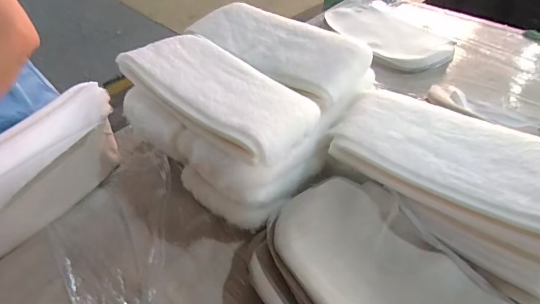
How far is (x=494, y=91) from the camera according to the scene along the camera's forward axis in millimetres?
1048

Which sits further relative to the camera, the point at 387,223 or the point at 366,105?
the point at 366,105

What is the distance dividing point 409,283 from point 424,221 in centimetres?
13.6

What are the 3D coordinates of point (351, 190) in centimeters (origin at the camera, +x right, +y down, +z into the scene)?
(15.1, 7.2, 69.0)

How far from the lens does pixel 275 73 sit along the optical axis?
2.634 ft

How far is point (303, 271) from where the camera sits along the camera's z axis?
22.86 inches

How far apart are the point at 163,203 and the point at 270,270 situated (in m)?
0.301

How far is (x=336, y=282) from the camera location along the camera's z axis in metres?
0.578

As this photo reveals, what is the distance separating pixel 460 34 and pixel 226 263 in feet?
3.730

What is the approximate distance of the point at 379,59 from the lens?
1.116m

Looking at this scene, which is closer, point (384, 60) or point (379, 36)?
point (384, 60)

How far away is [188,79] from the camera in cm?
77.4

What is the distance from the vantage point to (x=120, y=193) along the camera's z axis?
827 mm

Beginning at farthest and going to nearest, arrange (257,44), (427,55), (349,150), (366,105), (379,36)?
(379,36) → (427,55) → (257,44) → (366,105) → (349,150)

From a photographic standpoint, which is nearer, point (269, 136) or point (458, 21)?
point (269, 136)

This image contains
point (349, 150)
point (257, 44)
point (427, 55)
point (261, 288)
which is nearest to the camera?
point (261, 288)

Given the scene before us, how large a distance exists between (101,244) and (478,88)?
1.075m

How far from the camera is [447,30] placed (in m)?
1.328

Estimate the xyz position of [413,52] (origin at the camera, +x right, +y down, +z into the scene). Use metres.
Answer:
(0.432, -0.299, 1.114)

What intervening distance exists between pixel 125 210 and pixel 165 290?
20.6 cm

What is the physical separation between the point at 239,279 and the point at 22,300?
1.259ft

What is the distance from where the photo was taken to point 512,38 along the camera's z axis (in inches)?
49.62

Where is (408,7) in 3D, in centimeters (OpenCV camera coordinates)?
(54.9, -57.3, 146.4)
